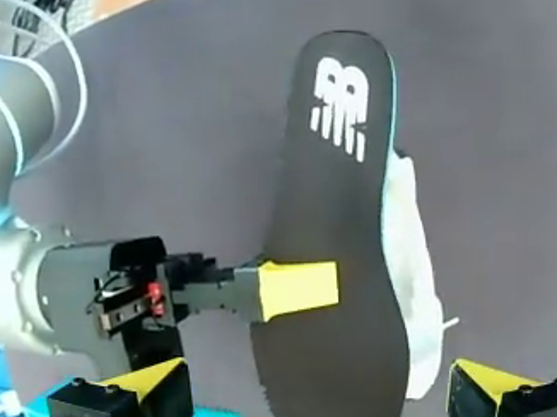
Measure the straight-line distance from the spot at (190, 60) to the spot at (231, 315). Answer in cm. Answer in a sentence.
As the crow flies, the spot at (190, 60) to the spot at (231, 315) is 35.4 cm.
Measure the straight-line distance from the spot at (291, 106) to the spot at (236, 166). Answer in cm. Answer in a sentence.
As the crow flies, the spot at (291, 106) to the spot at (236, 166) is 26.6 cm.
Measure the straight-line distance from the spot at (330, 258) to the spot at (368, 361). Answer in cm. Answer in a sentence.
As the crow flies, the spot at (330, 258) to the spot at (368, 361) is 5.9 cm.
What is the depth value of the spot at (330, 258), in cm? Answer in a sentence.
The distance from the camera to the spot at (330, 258) comes out to 18.3 cm.
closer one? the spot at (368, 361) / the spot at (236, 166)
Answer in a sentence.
Between the spot at (368, 361) and the spot at (236, 166), the one closer to the camera is the spot at (368, 361).
